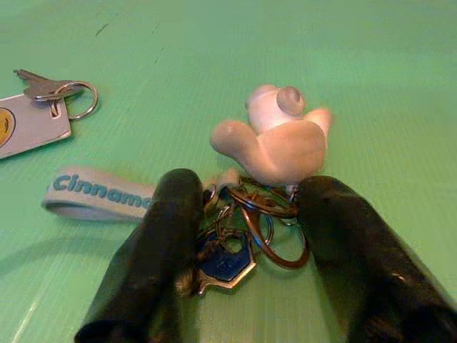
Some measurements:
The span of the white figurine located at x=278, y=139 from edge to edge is 3.2 centimetres.
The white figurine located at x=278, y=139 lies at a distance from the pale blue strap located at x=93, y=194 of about 6.4 centimetres.
